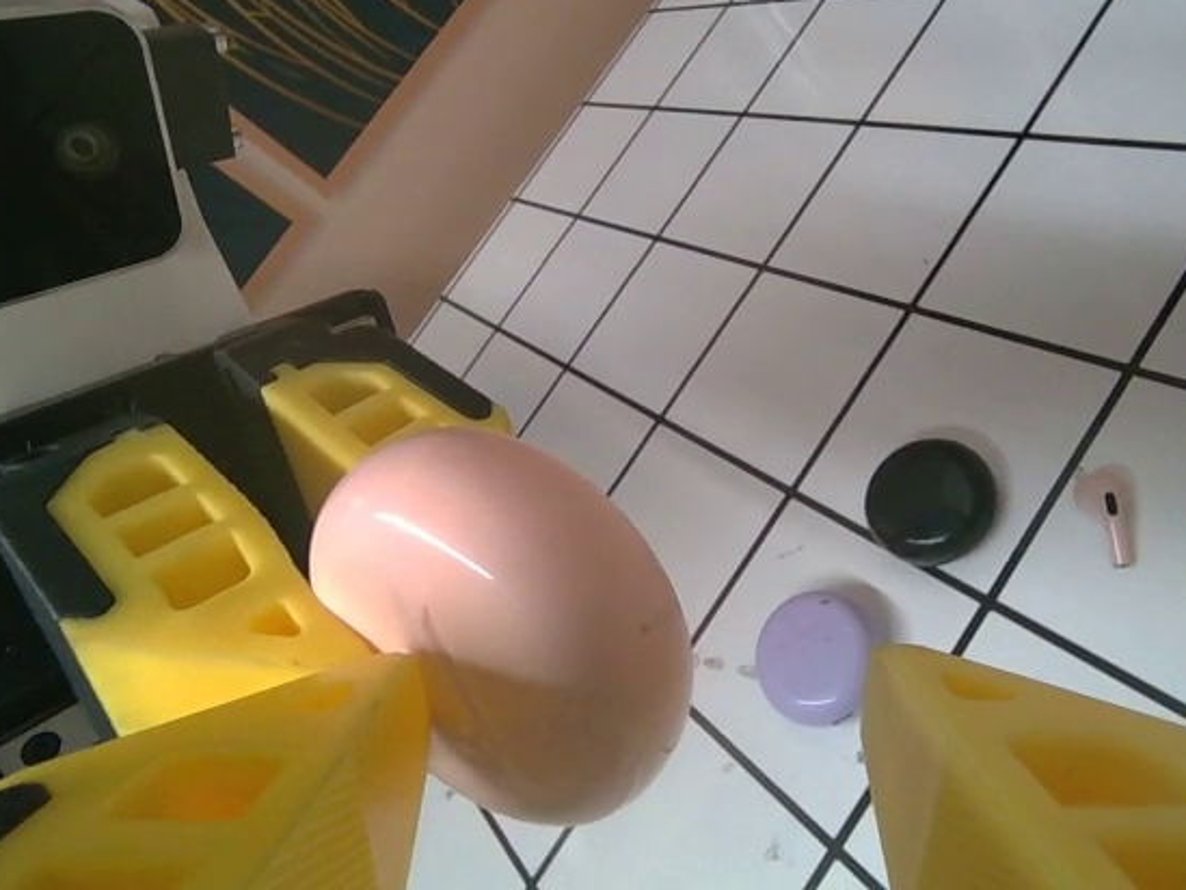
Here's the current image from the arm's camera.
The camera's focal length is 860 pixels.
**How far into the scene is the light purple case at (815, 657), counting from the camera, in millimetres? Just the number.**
311

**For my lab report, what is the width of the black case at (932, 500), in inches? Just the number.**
1.8

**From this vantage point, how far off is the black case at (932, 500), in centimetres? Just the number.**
31.5

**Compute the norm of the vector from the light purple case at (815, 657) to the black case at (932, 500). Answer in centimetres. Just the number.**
7.2

